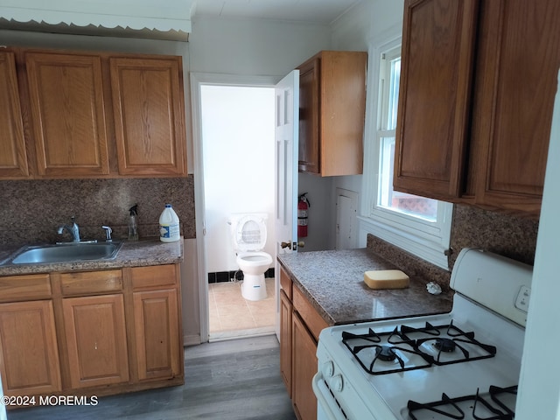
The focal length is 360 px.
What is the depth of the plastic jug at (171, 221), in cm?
247.1
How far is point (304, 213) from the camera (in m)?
2.887
